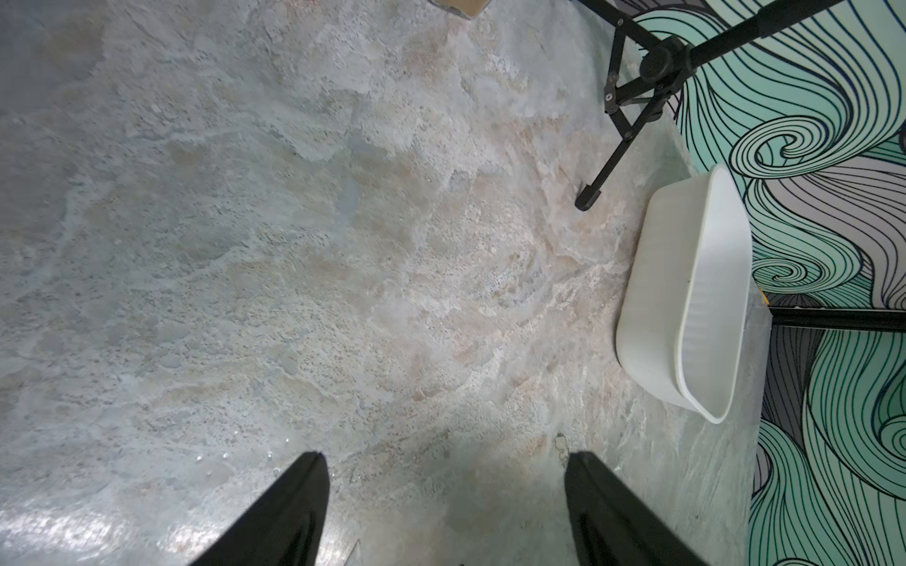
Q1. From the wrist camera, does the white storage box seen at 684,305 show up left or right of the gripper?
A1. The white storage box seen at 684,305? right.

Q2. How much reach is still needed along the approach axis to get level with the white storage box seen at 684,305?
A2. 18.7 cm forward.

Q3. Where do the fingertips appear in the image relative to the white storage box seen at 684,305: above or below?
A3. In the image, the fingertips are below the white storage box seen at 684,305.

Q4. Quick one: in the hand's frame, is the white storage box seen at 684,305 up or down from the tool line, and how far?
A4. Move 5.5 cm down.

